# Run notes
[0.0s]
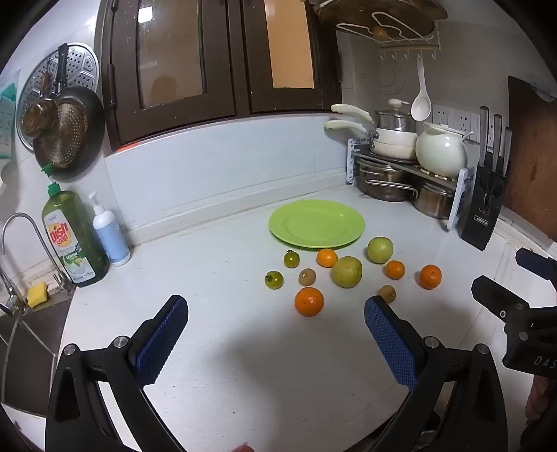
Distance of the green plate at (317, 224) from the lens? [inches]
19.3 inches.
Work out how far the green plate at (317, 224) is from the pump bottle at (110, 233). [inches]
18.8 inches.
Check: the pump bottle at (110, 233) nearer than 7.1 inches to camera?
No.
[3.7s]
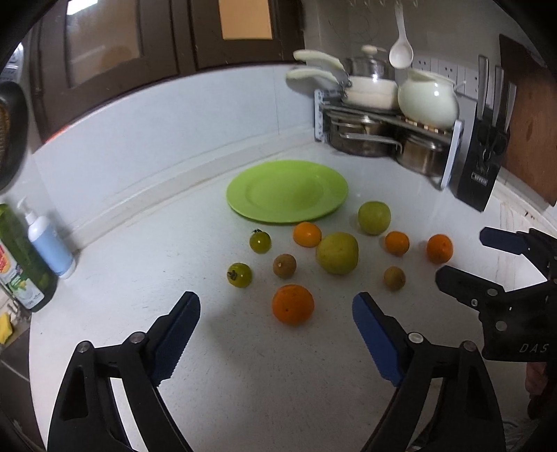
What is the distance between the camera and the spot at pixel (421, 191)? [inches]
14.6 inches.
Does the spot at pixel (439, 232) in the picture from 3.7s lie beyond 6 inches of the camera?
Yes.
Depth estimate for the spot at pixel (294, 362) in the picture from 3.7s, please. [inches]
6.8 inches.
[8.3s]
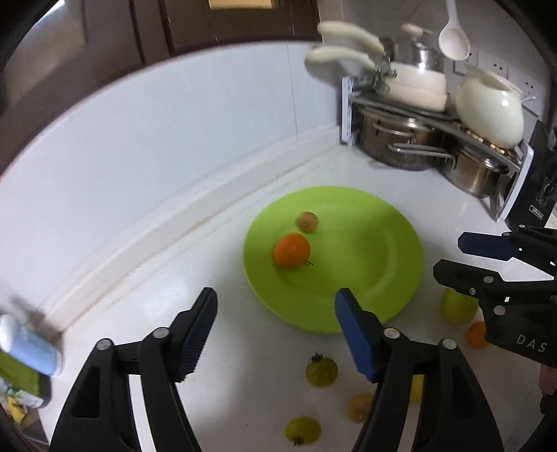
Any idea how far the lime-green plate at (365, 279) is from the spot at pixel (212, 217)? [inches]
9.5 inches.
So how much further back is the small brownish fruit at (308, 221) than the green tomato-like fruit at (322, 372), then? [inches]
4.9 inches.
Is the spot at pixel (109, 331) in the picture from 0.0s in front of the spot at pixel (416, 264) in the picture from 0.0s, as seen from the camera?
Yes.
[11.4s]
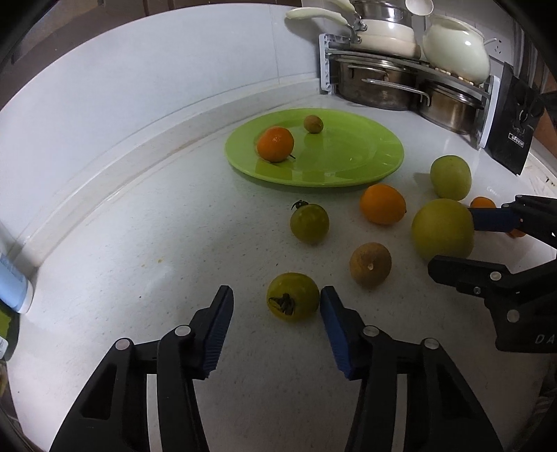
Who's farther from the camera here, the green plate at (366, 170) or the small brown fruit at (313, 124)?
The small brown fruit.
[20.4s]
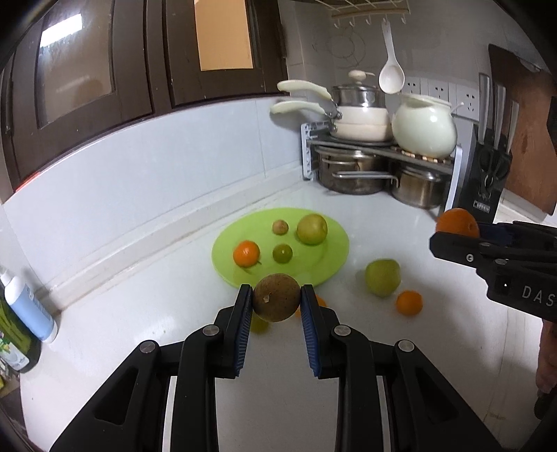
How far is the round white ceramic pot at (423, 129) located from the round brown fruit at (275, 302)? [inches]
16.2 inches.
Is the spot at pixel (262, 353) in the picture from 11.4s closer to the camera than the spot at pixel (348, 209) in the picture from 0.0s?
Yes.
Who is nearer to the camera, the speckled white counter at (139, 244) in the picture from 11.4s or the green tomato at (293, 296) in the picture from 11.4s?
The green tomato.
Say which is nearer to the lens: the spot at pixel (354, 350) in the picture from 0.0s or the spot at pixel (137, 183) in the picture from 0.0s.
The spot at pixel (354, 350) in the picture from 0.0s.
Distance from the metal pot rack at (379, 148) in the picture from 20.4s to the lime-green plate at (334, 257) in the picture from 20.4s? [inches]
10.8 inches.
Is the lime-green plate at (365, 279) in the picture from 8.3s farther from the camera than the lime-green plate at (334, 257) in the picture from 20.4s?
No.
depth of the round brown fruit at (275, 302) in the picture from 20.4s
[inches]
4.2 inches.
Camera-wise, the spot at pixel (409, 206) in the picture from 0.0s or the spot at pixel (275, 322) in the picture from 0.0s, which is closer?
The spot at pixel (275, 322) in the picture from 0.0s.
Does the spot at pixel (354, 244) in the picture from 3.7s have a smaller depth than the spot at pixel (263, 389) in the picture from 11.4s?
No.
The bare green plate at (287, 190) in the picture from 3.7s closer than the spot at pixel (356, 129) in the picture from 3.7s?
Yes.
